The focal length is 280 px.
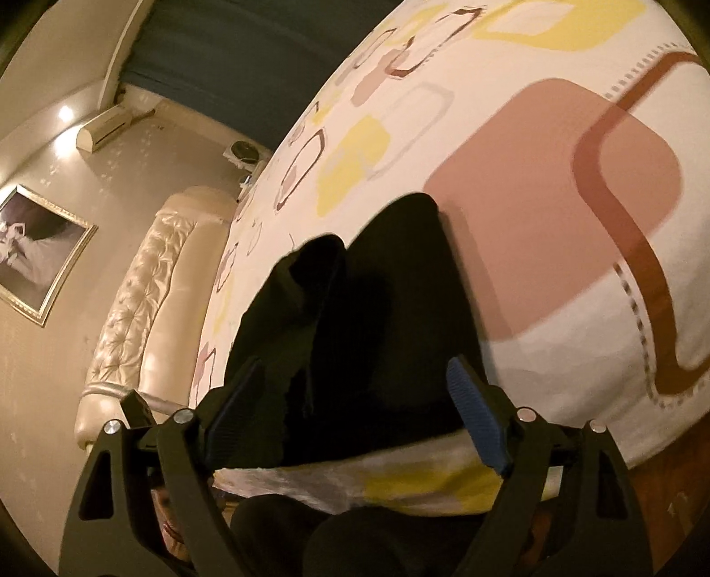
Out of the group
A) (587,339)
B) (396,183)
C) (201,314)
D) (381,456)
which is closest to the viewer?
(587,339)

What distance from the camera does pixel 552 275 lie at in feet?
0.41

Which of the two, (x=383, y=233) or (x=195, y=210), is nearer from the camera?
(x=383, y=233)

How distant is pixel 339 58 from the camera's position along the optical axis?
77.65 inches

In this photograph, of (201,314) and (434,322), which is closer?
(434,322)

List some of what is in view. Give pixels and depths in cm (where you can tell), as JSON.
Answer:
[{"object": "cream tufted headboard", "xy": [145, 288], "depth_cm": 121.2}, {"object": "pants", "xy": [391, 320]}]

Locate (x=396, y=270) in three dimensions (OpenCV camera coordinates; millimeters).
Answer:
(28, -12, 184)

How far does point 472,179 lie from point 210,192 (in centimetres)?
213.4

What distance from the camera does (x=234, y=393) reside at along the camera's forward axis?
0.09 meters

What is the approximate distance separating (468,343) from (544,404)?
5.7cm

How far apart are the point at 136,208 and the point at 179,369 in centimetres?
147.0

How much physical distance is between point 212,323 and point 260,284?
637 millimetres

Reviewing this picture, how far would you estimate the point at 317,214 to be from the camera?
0.44 meters

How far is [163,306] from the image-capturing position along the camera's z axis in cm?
118.8

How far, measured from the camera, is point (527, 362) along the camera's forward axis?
0.12m

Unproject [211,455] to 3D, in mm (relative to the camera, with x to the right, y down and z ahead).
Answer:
(-43, 50, 63)

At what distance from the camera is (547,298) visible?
0.405 feet

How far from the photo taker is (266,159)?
100.41 inches
